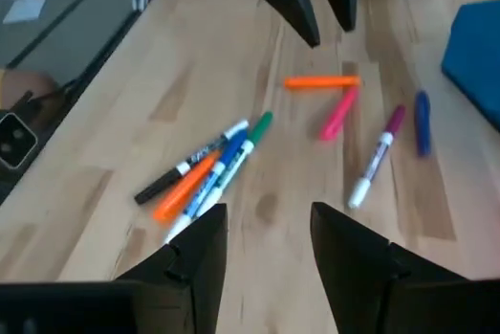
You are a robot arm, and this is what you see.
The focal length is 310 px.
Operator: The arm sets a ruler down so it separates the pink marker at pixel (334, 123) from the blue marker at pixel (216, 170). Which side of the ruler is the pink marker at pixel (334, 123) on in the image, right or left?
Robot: right
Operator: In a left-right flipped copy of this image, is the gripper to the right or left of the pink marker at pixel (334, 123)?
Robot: right
